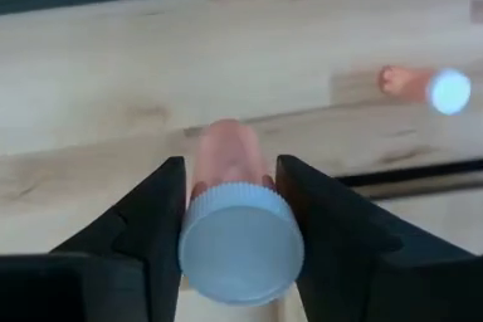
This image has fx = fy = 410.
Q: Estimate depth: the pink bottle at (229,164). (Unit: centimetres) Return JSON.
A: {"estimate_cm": 9.9}
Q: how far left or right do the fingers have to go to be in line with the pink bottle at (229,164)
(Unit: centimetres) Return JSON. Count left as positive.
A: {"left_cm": 0.1}
